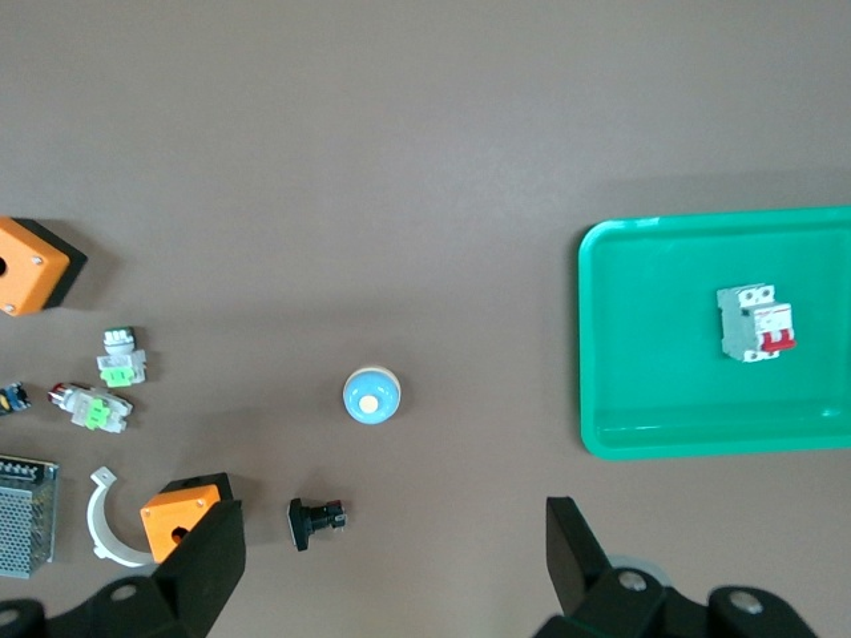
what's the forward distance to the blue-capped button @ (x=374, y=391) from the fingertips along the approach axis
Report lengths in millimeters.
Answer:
381 millimeters forward.
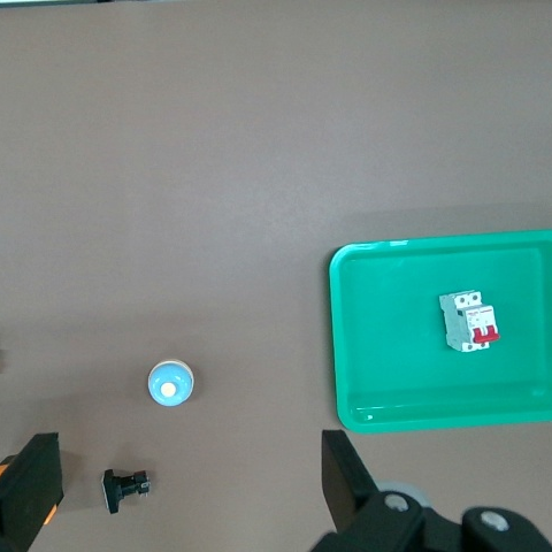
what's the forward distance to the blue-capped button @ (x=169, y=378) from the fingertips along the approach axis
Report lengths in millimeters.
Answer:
426 millimeters forward.
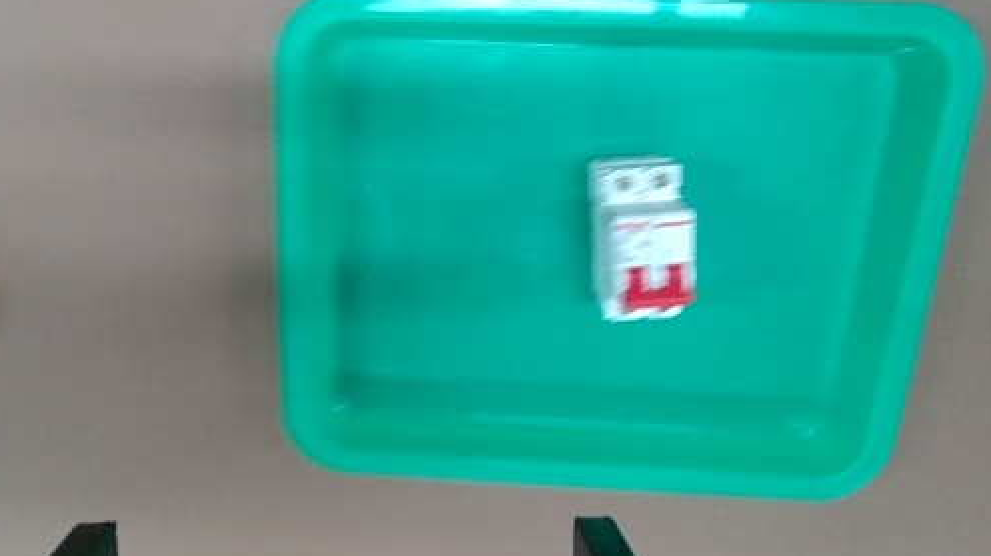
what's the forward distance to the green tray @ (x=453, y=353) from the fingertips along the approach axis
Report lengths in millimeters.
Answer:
278 millimeters forward.
